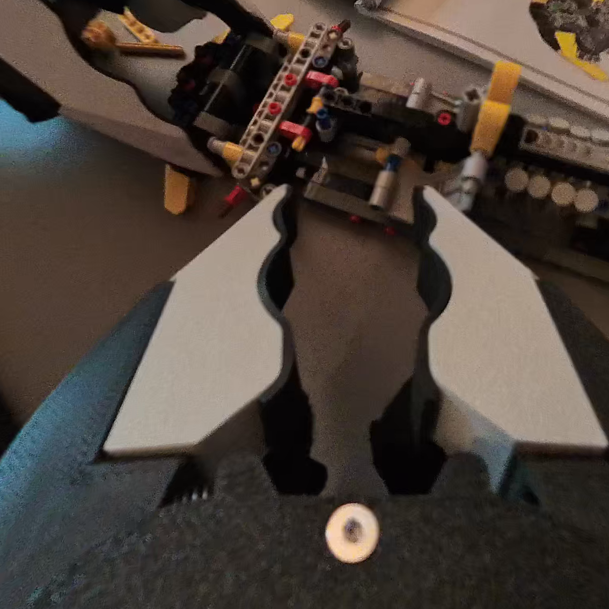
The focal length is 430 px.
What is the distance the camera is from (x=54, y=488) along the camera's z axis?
2.66 inches

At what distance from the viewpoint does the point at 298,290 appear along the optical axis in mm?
187

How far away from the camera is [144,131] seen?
17.1cm

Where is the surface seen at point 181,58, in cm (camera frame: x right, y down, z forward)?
(-6.8, -13.8, 23.1)

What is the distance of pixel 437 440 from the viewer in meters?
0.08

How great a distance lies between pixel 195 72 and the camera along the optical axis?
196mm

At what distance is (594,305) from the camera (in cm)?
16.0

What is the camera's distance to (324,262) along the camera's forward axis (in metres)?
0.19

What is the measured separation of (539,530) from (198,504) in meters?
0.04

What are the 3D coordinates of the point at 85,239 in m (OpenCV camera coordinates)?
(-0.100, -0.033, 0.214)

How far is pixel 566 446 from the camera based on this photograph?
62 millimetres

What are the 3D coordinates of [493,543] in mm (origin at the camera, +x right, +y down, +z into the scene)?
(22, 26, 51)

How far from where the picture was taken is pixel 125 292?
0.20 metres

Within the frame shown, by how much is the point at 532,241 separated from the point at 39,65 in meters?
0.20
